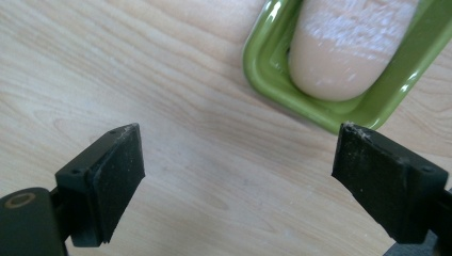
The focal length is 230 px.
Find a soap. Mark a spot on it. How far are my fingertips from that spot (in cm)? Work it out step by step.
Where the fingertips would meet: at (243, 141), depth ≈ 11.2 cm
Soap: at (349, 33), depth ≈ 11.9 cm
Forward = object depth - fingertip depth = 11.9 - 11.2 = 0.7 cm
Right of the fingertips ≈ 5.5 cm
Down from the fingertips ≈ -5.5 cm
Straight-line distance = sqrt(forward^2 + right^2 + down^2) = sqrt(0.7^2 + 5.5^2 + (-5.5)^2) = 7.8 cm
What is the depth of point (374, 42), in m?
0.120
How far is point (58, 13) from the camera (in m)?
0.153
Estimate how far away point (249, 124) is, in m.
0.175
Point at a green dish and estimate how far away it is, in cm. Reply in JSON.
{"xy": [368, 109], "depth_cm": 14.7}
